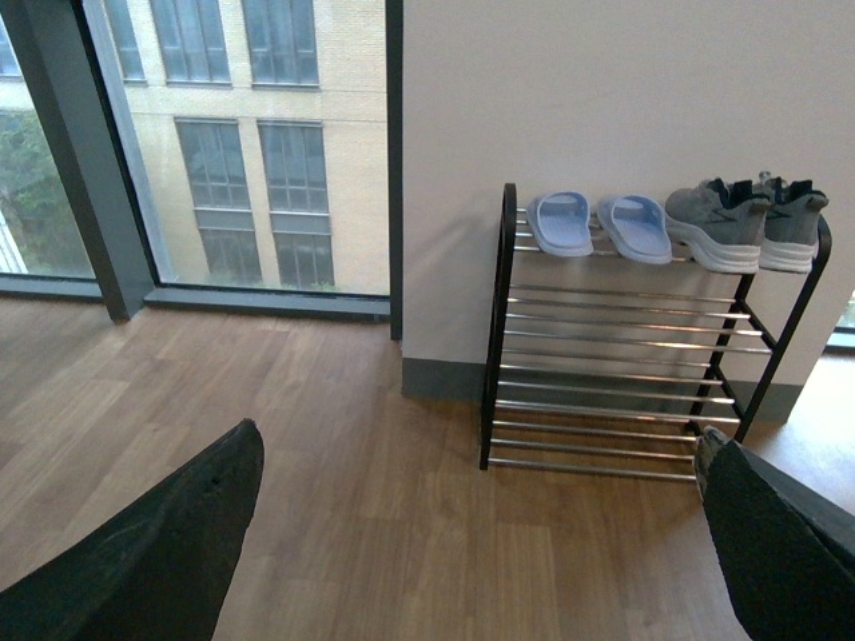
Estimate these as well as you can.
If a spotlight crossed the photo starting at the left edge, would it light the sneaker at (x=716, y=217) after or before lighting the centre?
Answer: after
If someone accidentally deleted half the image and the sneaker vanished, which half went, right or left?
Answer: right
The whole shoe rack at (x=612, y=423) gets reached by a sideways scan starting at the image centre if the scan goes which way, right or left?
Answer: right
